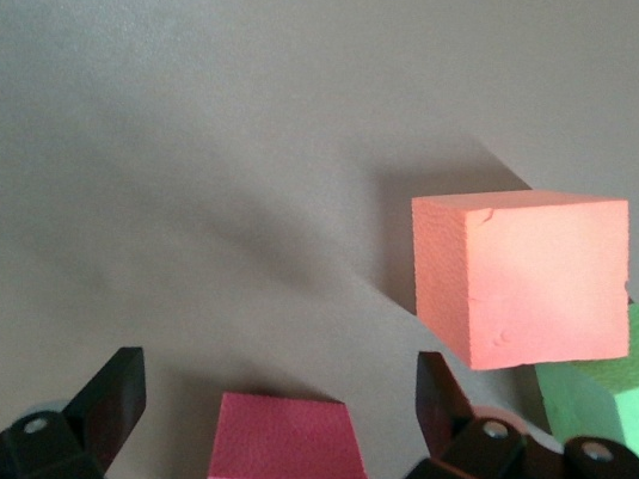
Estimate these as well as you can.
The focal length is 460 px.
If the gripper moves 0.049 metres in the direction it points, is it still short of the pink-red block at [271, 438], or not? No
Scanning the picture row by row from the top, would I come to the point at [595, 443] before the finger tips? No
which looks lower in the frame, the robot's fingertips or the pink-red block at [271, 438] The pink-red block at [271, 438]
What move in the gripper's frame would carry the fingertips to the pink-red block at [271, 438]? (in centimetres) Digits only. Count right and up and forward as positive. -1, -4, 2
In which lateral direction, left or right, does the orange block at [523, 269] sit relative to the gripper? right
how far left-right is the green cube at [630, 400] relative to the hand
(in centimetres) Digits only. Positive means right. 13
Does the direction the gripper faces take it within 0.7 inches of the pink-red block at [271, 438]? No
